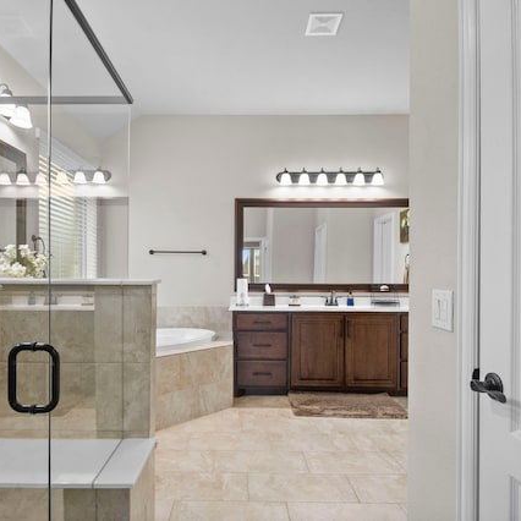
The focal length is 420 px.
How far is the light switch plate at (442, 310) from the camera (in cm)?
121.1
